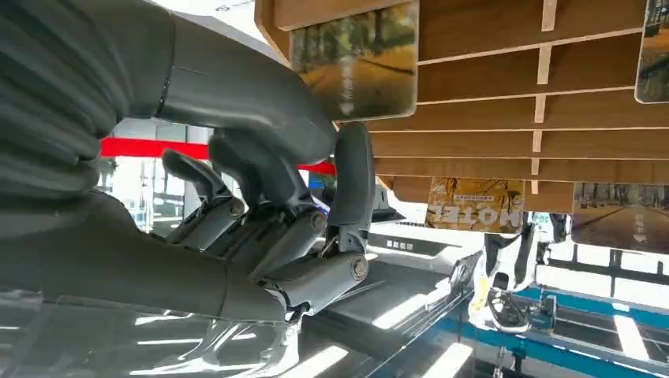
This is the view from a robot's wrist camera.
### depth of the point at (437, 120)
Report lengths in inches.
7.4

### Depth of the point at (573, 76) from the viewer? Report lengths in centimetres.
13.2

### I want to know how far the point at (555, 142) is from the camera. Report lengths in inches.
6.9

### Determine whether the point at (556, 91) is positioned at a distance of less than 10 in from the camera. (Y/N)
Y.

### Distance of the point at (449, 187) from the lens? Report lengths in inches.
9.4

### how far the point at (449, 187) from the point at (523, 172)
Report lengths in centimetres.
4.7

